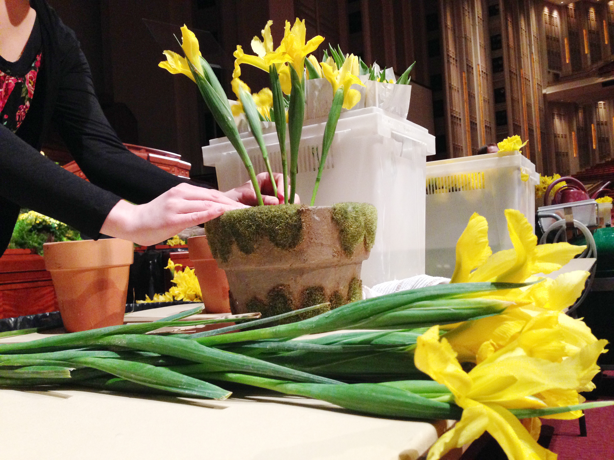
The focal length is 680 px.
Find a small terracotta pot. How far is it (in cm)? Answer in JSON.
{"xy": [90, 281], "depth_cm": 99.0}
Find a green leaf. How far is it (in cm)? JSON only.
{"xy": [358, 312], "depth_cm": 62.9}
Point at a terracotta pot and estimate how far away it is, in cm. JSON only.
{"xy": [293, 254], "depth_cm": 86.4}
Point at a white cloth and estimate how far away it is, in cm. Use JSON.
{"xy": [403, 285], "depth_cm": 107.6}
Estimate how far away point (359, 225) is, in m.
0.906
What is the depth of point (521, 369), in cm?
52.5
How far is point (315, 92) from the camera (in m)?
1.162
